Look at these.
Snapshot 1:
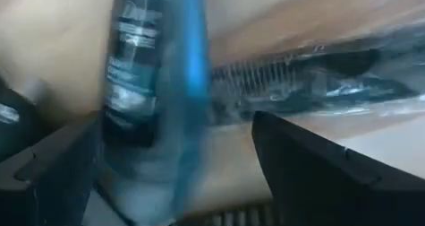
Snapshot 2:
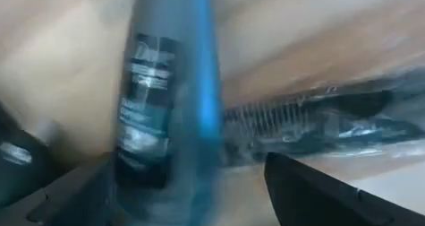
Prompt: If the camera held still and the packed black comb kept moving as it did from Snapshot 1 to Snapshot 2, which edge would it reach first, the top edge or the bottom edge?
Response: the bottom edge

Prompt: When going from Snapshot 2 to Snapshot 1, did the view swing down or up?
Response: down

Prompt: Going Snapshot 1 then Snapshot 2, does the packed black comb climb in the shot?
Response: no

